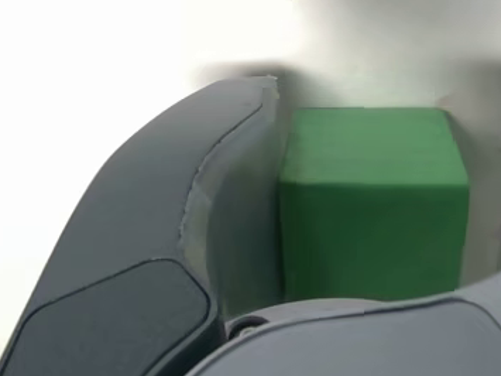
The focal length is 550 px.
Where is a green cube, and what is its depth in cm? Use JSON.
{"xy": [371, 204], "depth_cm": 11.7}
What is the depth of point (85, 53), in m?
0.15
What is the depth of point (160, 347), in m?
0.06
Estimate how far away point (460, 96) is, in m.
0.15
